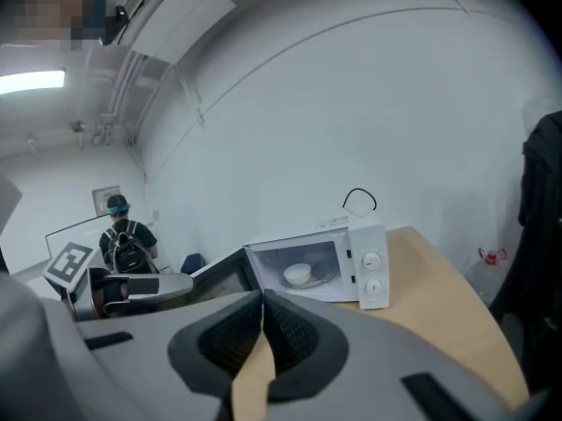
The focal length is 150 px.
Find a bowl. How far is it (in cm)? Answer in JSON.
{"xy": [296, 275], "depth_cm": 45.4}
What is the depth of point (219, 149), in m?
1.122
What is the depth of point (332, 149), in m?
0.746
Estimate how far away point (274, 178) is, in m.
0.958
